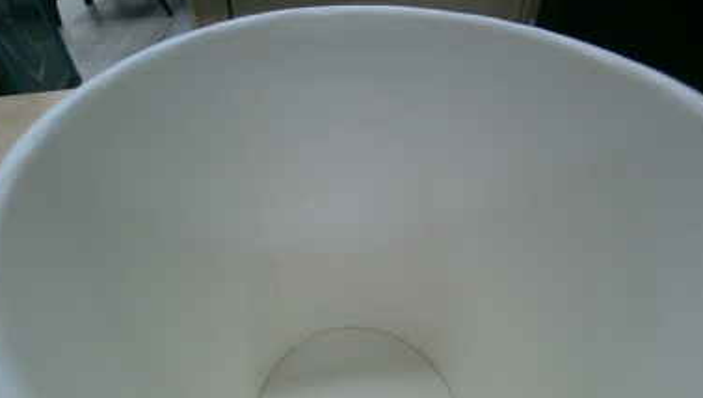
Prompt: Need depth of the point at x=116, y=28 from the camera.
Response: Around 2.63 meters.

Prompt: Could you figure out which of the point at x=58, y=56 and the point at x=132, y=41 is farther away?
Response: The point at x=132, y=41.

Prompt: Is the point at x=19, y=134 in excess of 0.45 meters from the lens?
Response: No.

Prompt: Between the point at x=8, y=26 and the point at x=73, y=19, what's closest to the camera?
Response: The point at x=8, y=26.

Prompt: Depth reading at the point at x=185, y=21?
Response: Around 2.71 meters.

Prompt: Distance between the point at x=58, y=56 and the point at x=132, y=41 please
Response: Around 0.80 meters.

